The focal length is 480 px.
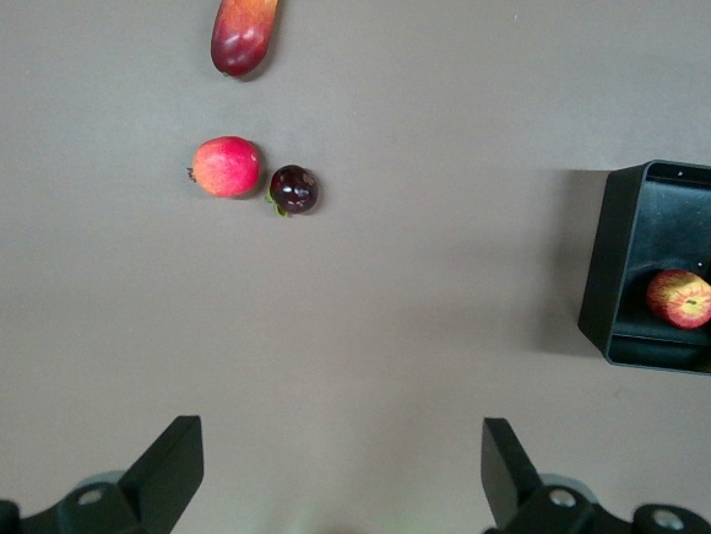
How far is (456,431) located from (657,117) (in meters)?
0.504

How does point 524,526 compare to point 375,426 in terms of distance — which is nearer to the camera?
point 524,526

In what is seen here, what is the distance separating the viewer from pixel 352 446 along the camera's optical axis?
0.694m

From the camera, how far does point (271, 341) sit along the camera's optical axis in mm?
671

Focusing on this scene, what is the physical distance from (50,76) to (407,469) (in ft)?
2.370

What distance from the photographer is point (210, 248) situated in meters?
0.651

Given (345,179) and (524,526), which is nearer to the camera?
(524,526)

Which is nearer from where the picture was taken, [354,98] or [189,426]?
[189,426]

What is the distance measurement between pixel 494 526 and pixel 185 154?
0.695m

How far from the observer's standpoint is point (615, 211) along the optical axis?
1.863ft

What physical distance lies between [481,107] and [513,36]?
9.4 cm

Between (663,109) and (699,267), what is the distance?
8.58 inches

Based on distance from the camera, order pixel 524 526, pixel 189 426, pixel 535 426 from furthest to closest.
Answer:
1. pixel 535 426
2. pixel 189 426
3. pixel 524 526

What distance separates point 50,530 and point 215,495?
2.275 feet

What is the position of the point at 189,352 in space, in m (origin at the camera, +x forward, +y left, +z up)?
(0.679, 0.235, -0.121)

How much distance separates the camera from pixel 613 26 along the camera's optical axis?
1.901ft

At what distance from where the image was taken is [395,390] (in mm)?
676

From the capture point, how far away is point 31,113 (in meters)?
0.628

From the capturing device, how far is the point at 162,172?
2.085 feet

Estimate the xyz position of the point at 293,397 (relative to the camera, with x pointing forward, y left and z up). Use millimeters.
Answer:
(684, 88, -186)

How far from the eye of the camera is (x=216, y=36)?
556 mm

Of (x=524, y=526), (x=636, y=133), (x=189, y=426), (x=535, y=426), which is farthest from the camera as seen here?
(x=535, y=426)

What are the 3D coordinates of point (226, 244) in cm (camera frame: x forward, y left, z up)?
(64.9, 17.5, 3.0)
